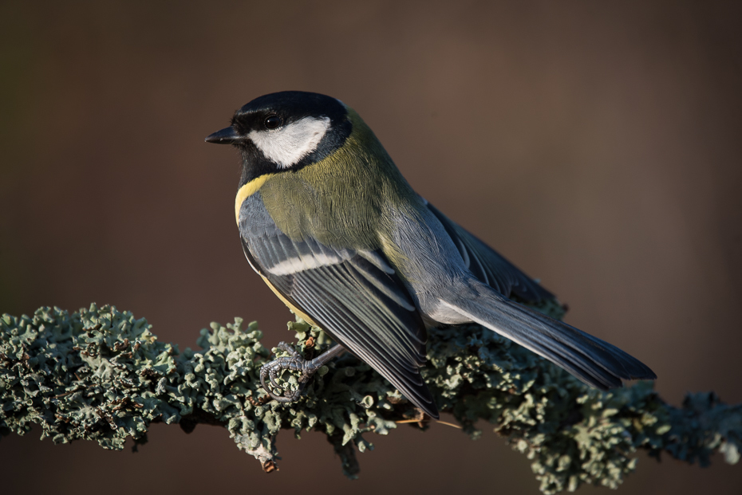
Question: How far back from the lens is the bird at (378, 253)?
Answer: Approximately 0.177 meters.

